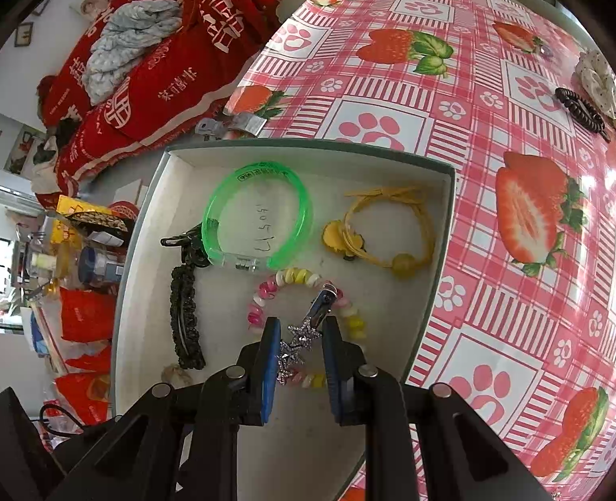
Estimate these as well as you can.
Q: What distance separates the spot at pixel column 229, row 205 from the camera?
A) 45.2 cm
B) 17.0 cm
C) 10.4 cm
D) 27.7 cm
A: B)
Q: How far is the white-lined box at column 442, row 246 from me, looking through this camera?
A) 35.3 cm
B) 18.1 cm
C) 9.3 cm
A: C)
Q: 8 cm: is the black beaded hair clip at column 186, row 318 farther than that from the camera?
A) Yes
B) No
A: A)
